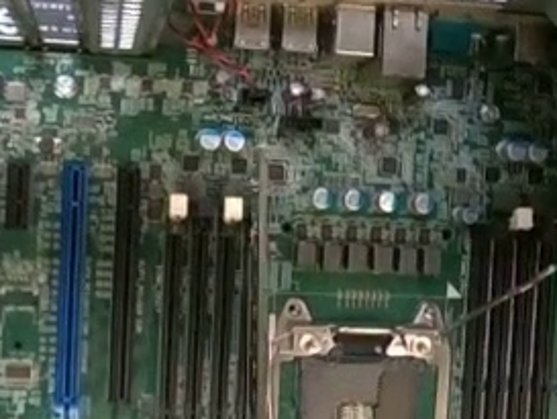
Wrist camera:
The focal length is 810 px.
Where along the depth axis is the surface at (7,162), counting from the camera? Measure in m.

0.296

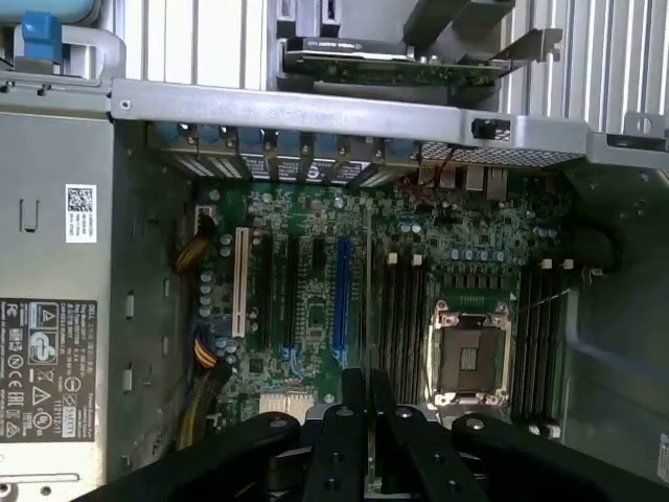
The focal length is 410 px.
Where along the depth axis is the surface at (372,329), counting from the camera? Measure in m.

0.349

